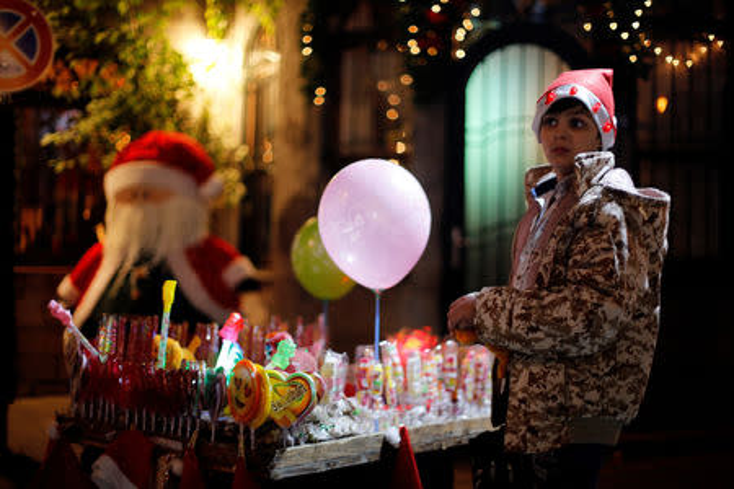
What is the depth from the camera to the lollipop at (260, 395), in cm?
280.8
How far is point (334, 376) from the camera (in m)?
3.376
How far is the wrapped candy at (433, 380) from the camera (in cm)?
374.2
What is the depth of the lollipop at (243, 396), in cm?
284.4
